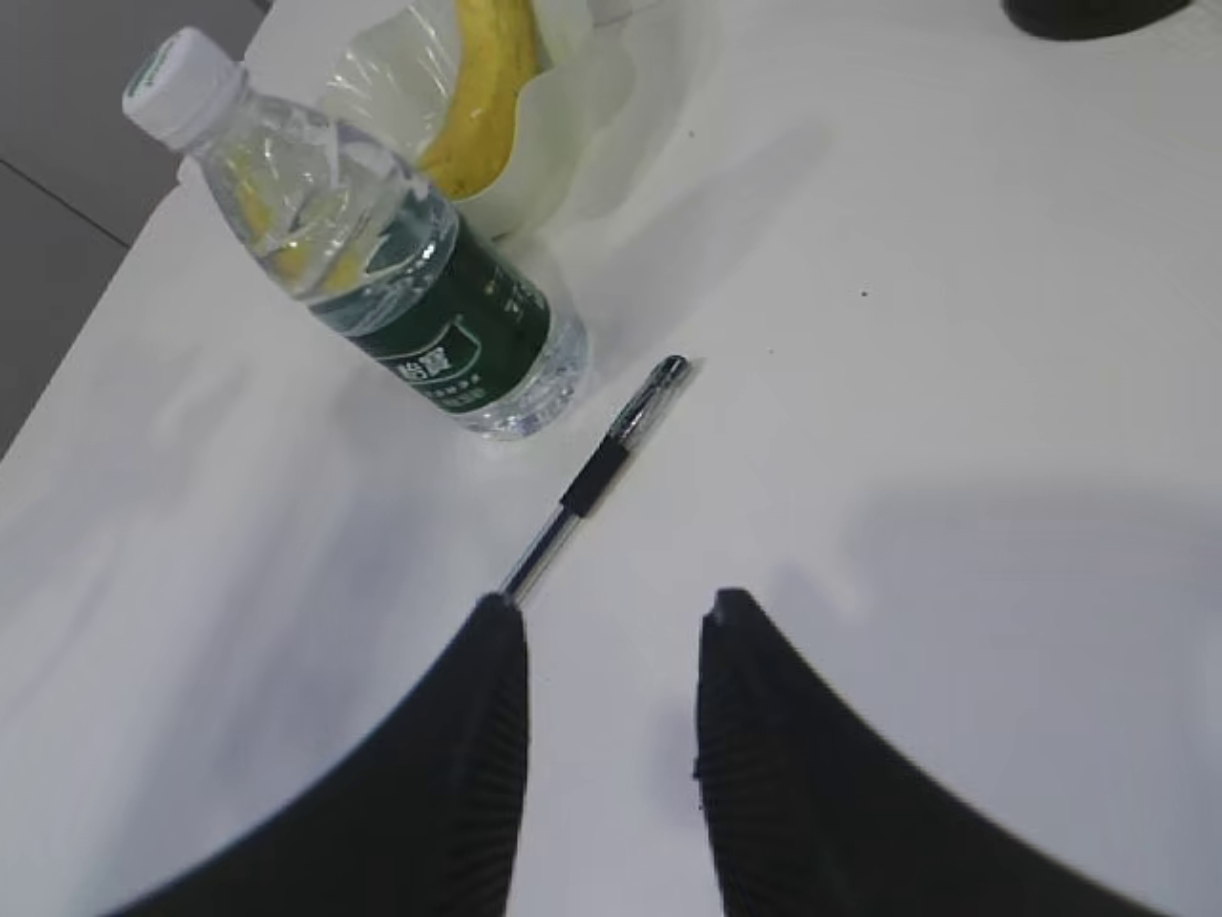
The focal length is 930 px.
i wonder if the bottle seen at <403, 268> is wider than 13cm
no
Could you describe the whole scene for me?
A white tabletop fills most of the view, with a clear water bottle standing near a pale container that holds a yellow banana. A pen with a black grip lies on the table in front of two dark, ridged gripper fingers. Part of a dark object shows at the top right, and a grey surface is visible past the table's edge at the top left.
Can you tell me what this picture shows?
A gripper with two dark fingers is over a white table that has a pen, a clear plastic bottle with a green label, and a pale container with a banana in it.
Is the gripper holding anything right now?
No, its fingers are open with nothing held between them.
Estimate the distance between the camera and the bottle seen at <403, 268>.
around 30.5cm
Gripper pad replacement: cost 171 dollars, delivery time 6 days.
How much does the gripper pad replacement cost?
171 dollars
